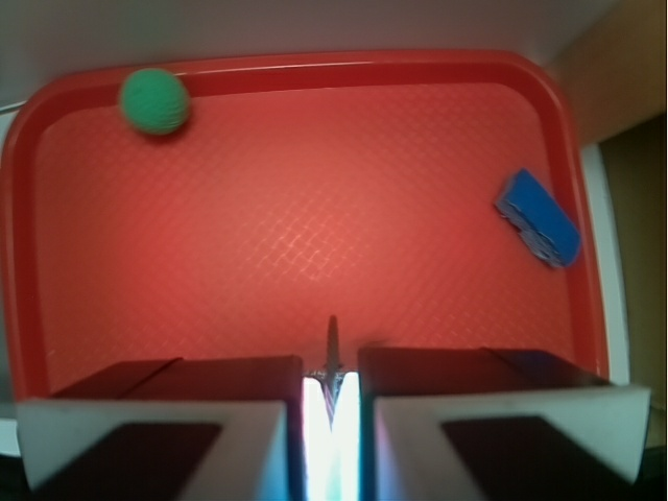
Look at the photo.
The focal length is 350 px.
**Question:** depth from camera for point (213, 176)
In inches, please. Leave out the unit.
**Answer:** 9.0

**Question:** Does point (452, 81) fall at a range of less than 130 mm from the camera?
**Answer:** no

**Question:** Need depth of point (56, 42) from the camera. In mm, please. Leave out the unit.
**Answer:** 192

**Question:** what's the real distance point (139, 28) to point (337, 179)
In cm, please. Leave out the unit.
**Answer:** 15.3

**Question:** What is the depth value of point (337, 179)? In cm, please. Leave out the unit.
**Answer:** 23.5

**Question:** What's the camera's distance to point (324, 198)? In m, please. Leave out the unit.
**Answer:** 0.234

